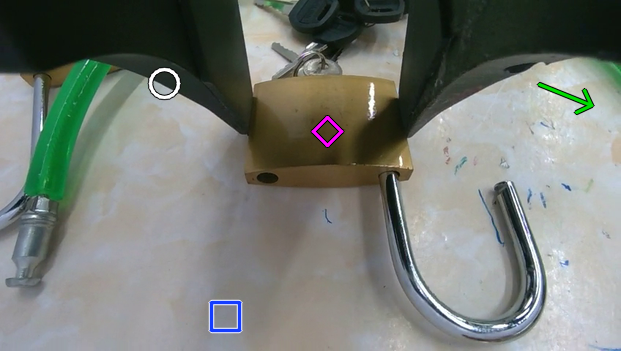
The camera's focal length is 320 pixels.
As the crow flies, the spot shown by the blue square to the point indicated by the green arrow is 20 cm.
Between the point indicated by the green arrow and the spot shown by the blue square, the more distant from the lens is the point indicated by the green arrow.
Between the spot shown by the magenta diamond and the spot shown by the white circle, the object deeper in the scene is the spot shown by the magenta diamond.
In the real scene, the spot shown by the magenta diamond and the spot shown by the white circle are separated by 6 cm, point to point.
